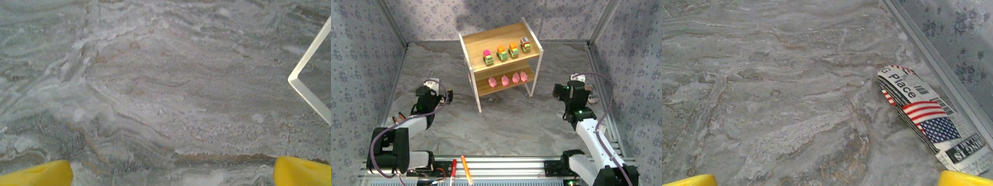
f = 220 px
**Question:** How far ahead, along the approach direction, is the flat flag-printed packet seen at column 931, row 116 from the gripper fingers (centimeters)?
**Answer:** 14.8cm

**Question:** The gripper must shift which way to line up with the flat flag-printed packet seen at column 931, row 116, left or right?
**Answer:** right

